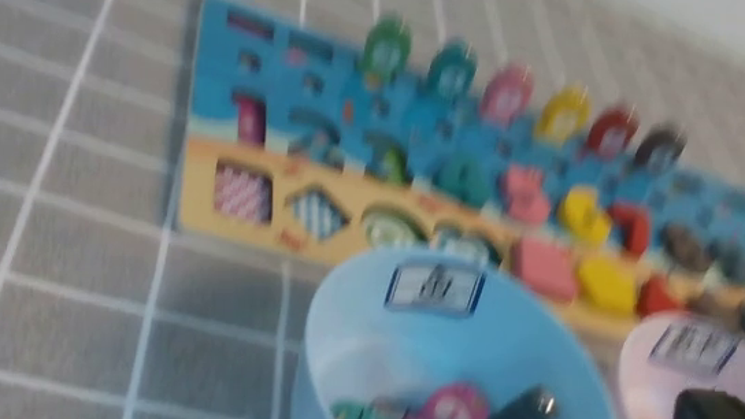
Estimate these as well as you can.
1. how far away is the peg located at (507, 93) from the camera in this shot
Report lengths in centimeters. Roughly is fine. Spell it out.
Forty-seven centimetres
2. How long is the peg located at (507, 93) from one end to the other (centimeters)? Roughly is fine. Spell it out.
Four centimetres
